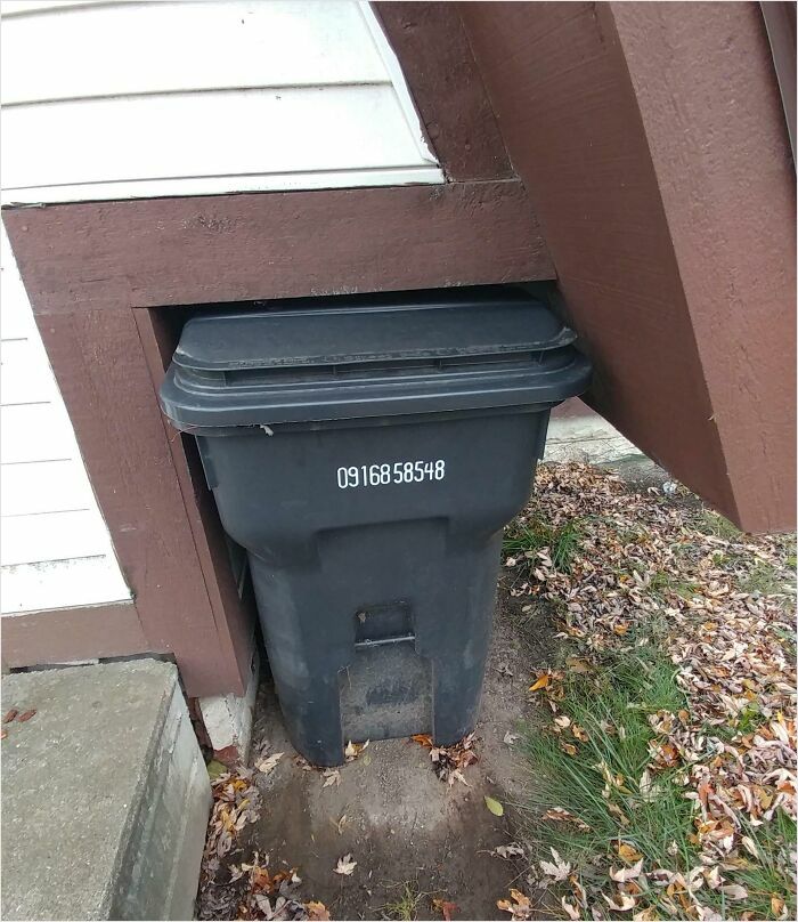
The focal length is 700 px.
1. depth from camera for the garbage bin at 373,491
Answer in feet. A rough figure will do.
5
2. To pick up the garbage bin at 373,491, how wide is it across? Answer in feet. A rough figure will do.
2
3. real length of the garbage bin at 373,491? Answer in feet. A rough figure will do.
3
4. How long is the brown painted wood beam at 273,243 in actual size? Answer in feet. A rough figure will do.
3
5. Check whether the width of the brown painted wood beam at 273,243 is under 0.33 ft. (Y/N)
N
